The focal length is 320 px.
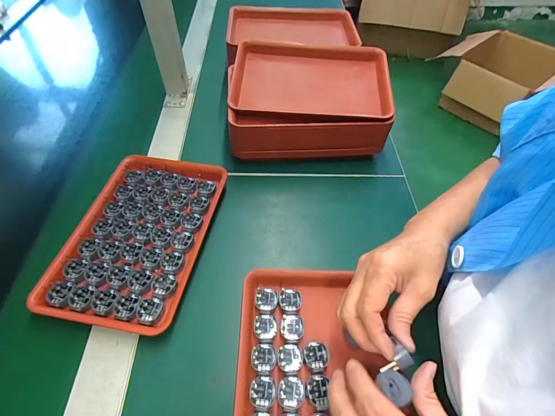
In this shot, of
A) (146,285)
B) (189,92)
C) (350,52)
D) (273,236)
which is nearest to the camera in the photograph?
(146,285)

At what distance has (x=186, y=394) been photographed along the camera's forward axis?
1.030 feet

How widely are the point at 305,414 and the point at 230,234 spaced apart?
0.697 ft

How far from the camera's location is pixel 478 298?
252 millimetres

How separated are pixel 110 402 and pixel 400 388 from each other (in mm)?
261

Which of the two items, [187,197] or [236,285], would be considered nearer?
[236,285]

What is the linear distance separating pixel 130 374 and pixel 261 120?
33.8cm

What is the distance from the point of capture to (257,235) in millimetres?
417

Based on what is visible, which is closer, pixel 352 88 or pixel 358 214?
pixel 358 214

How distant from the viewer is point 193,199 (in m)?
0.432

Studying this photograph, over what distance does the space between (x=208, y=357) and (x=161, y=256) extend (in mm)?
126

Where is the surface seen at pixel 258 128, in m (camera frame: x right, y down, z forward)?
(-0.026, -0.109, 0.439)

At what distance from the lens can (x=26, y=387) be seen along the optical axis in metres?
0.769

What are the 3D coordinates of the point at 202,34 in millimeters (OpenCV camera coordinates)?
(-190, -438, 810)

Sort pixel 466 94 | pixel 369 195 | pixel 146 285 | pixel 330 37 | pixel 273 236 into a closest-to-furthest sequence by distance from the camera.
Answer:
pixel 146 285
pixel 273 236
pixel 369 195
pixel 330 37
pixel 466 94

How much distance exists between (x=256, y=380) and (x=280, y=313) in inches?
2.70

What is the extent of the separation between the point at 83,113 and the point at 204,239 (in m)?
0.386

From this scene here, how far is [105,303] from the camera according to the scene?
343 mm

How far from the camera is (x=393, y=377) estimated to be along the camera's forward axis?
0.883 ft

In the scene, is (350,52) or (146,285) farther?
(350,52)

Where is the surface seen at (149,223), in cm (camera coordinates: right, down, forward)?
(-16.4, 1.9, 40.9)

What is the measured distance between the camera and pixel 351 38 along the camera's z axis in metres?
0.646

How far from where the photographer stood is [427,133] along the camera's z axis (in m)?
1.603
